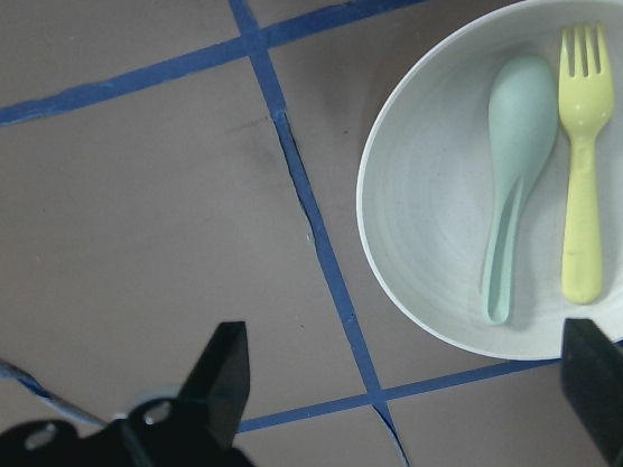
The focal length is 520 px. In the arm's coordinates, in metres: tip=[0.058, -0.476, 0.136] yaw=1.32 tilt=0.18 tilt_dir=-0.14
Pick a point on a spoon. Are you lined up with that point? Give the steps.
Spoon: at (523, 96)
Where the gripper would land: (389, 179)
Offset right in the image: about 0.065 m
Offset up in the image: about 0.044 m
Image right, in the arm's axes = (cos(yaw), sin(yaw)) = (cos(1.32), sin(1.32)) = (0.248, 0.969)
Image up, in the arm's axes = (-sin(yaw), cos(yaw)) = (-0.969, 0.248)
Move = offset right * image right + offset up * image up = 0.065 * (0.248, 0.969) + 0.044 * (-0.969, 0.248) = (-0.027, 0.074) m
Target = tip + move = (0.058, -0.476) + (-0.027, 0.074) = (0.031, -0.402) m
Length of the move = sqrt((-0.027)^2 + 0.074^2) = 0.079 m
Lined up (within 0.02 m)? 0.079 >= 0.02, so no
